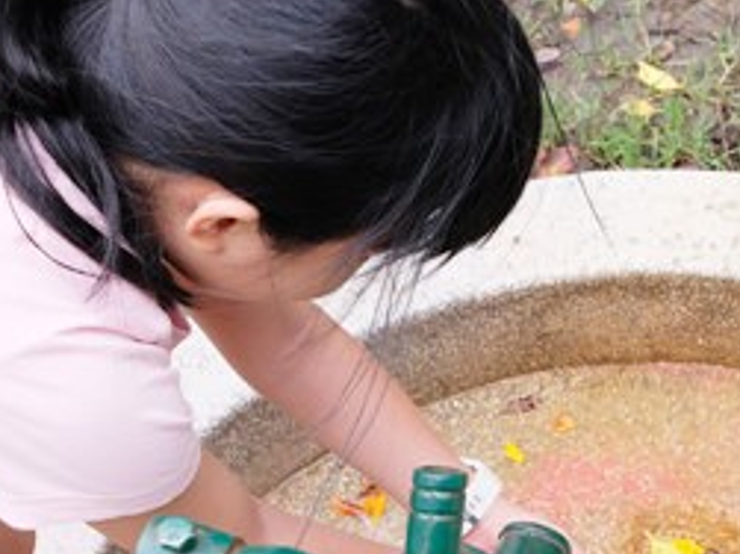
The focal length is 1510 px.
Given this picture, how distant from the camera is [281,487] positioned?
243 centimetres

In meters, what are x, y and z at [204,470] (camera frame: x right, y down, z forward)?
(-0.18, 0.21, 1.60)

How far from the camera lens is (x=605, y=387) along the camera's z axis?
2.44 m

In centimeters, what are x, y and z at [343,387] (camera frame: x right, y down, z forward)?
(-3, 13, 178)

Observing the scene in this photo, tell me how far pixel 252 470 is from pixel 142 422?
1.06 metres

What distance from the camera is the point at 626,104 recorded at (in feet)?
9.31

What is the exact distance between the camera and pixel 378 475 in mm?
1787

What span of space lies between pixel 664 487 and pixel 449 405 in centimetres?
36

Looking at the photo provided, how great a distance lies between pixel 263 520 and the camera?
1.72 meters

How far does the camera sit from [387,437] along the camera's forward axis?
1.77 meters

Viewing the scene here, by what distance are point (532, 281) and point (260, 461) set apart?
503mm

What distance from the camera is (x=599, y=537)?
7.52ft

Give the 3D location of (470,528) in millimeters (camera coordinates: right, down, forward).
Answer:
(119, 302, 1806)

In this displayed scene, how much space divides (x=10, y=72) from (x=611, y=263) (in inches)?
48.6

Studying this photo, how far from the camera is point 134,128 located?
4.14 ft

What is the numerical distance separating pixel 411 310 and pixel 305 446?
299 mm

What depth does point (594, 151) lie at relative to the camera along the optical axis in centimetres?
273

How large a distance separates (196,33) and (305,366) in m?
0.63
